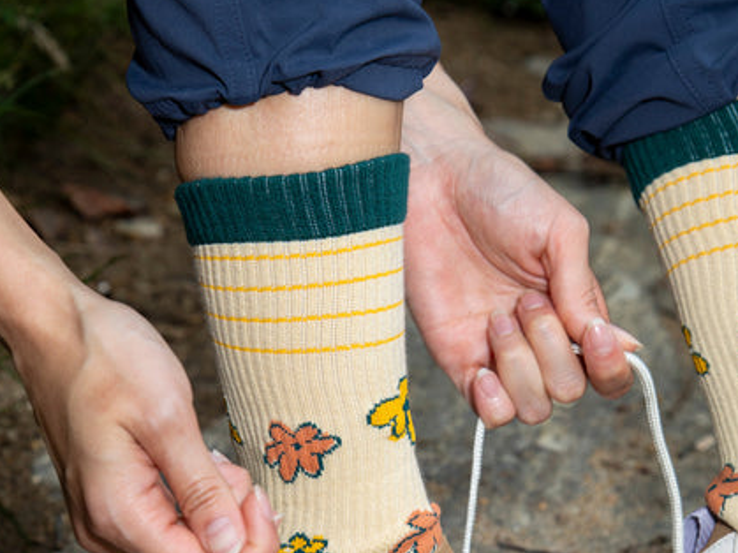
> Which is closer to the camera if you compare the spot at pixel 474,353 and the sock @ 317,374?
the sock @ 317,374
> If I'm looking through this camera, how far away is the ribbed sock cuff @ 296,203? Roughly is fine.
68 centimeters
> The spot at pixel 458,192 is how far from the camera? Roughly is fine.
84 centimeters
> Roughly how far is the sock @ 317,374 from the ribbed sock cuff @ 296,203 in the actual scene? Roughly is fine.
7 centimeters
> From the camera's point of view, is the spot at pixel 332,523 more than 140 centimeters away? Yes or no?
no
> Length of the straight line joining the spot at pixel 332,523 and the spot at pixel 474,353? Roughly is fine.
14 centimeters
